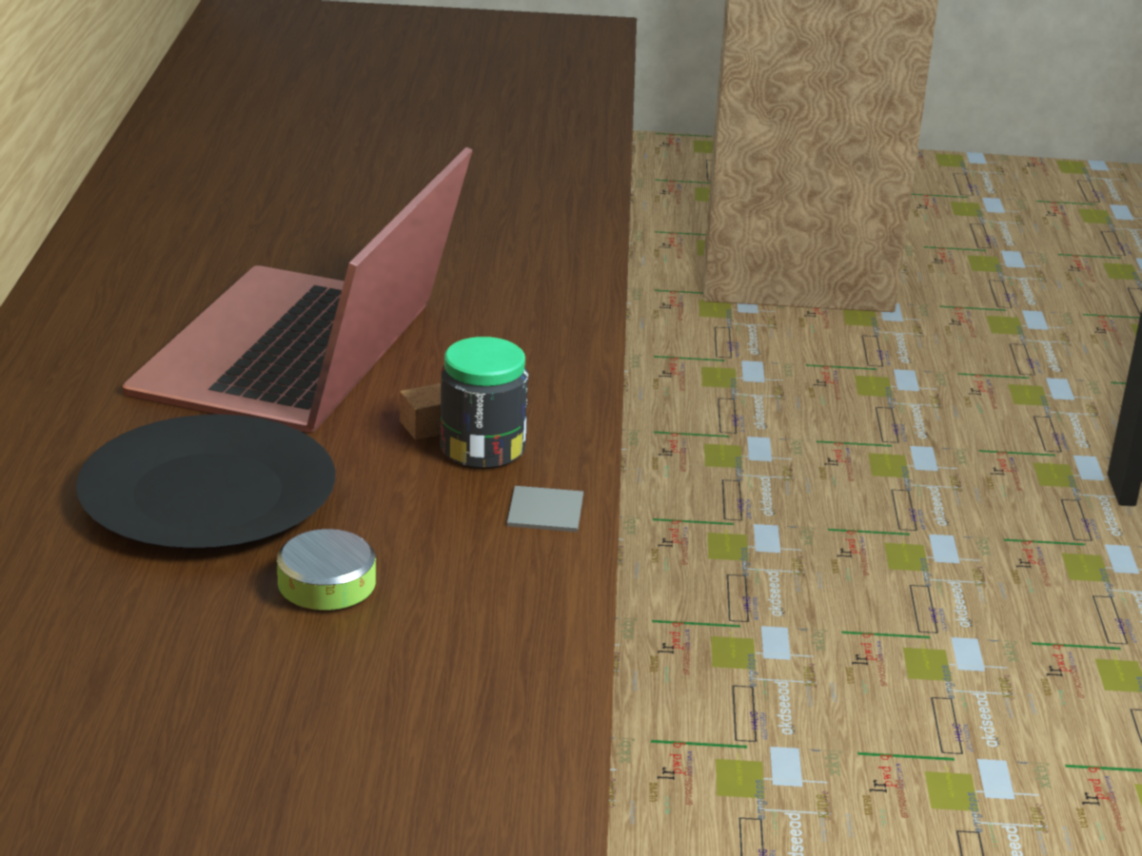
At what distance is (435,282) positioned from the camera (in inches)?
89.89

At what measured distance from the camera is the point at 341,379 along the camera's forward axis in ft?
6.532

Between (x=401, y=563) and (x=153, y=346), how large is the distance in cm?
49.4

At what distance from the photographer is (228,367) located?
206.0cm

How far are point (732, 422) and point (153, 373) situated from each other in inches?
72.81

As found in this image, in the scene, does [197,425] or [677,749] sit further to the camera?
[677,749]

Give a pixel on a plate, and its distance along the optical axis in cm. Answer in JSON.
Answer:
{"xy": [206, 480], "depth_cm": 188.1}

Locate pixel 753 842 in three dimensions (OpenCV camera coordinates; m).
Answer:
(0.251, 0.570, 2.726)

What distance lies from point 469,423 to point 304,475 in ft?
0.540

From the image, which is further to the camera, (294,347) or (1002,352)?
(1002,352)

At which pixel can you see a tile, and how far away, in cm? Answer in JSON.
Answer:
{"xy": [545, 509], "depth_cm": 186.2}

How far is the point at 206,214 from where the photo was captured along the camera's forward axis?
242.1cm

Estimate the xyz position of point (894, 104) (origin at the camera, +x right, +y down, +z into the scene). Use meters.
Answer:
(0.643, -0.645, 3.946)

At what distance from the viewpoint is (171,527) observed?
180.8 cm

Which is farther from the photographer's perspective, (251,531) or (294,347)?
(294,347)

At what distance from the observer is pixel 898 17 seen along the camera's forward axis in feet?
12.659

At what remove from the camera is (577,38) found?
3.050m

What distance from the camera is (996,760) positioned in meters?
2.902

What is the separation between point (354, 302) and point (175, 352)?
0.272 m
